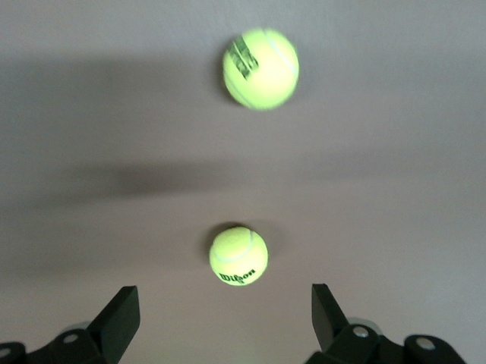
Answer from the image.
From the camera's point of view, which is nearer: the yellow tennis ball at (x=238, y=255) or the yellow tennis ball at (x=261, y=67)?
the yellow tennis ball at (x=261, y=67)
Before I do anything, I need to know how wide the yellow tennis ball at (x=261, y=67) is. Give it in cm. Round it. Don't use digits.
seven centimetres
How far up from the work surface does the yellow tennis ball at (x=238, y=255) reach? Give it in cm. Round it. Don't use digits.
six centimetres
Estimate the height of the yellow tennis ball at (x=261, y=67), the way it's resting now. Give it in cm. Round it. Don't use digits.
five centimetres
